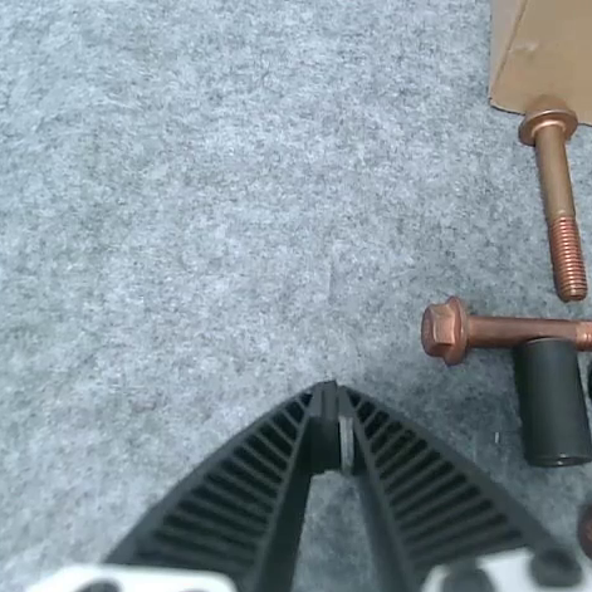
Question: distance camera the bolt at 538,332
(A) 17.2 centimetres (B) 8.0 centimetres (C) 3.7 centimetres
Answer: (A)

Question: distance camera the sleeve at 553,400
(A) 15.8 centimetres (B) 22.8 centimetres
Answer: (A)

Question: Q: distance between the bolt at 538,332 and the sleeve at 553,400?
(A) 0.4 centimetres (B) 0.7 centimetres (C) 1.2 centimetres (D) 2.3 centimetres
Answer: (D)

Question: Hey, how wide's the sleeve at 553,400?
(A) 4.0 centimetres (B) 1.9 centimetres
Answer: (B)

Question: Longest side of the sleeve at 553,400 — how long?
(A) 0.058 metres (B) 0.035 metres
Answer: (B)

